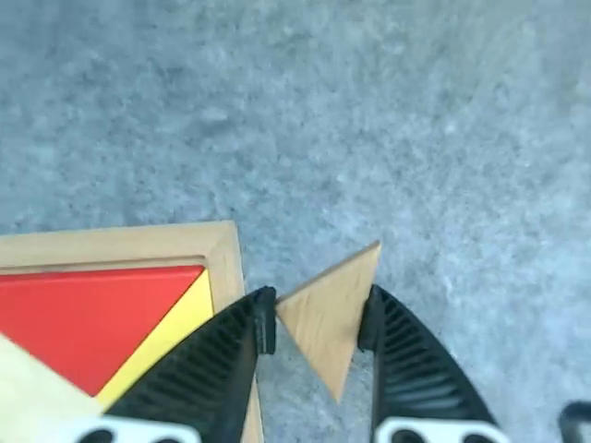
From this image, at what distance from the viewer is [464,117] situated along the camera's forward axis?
12.8 cm

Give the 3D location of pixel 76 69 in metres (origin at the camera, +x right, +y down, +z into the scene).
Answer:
(-0.072, -0.048, 0.131)

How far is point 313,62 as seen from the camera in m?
0.127

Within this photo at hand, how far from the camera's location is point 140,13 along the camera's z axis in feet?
0.411

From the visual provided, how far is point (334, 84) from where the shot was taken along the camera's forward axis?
128 mm

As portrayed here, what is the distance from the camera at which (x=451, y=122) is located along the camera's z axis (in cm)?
12.9

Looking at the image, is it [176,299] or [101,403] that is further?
[101,403]

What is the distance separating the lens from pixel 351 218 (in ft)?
0.456

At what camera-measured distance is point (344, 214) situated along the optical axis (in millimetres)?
139

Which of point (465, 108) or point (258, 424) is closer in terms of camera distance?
point (465, 108)

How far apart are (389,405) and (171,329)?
0.090 metres

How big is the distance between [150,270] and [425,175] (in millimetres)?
96

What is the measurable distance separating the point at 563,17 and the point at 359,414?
0.147 m

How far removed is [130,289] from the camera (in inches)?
5.58

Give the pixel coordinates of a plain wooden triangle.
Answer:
(331,309)

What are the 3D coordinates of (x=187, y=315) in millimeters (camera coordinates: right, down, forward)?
(-41, 32, 143)
